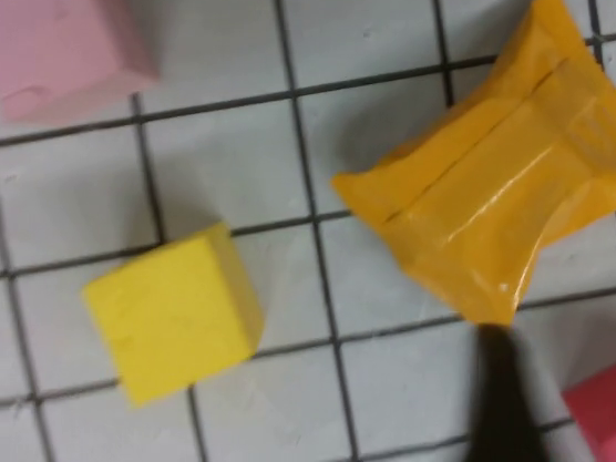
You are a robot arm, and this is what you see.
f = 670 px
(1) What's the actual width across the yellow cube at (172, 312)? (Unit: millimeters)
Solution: The yellow cube at (172, 312): about 47 millimeters.
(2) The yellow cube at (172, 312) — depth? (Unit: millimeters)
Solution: 178 millimeters from the camera.
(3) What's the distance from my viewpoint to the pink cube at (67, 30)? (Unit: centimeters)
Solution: Roughly 17.2 centimeters from the viewpoint.
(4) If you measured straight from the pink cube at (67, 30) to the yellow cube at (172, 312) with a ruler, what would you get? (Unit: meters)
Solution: About 0.078 meters, straight-line.
